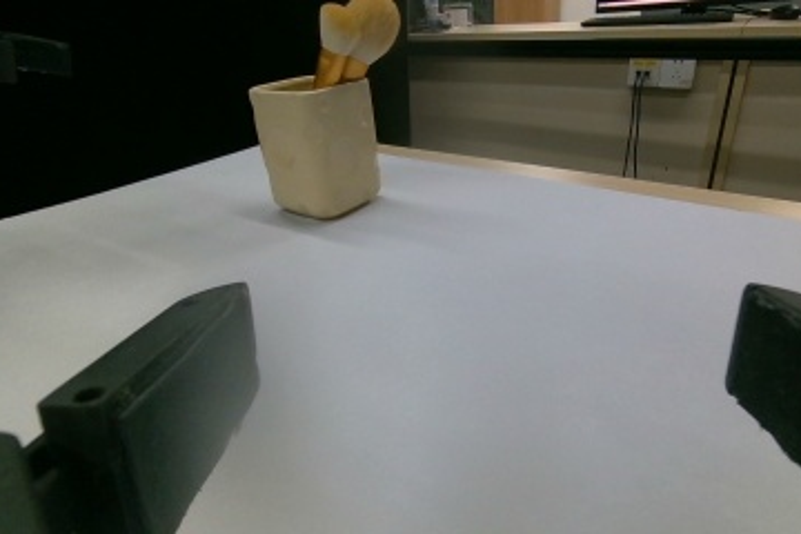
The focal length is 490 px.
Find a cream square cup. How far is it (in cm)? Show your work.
Pixel: (314, 123)
Edges: (264, 154), (374, 139)
Size in pixels = √((374 - 264)² + (154 - 139)²) = 111 px
Physical size ≈ 9.4 cm
Depth = focal length · physical size / size in pixels = 490 · 9.4 / 111 = 41.5 cm
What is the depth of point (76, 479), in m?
0.054
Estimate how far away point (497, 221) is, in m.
0.401
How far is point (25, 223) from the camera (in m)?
0.459
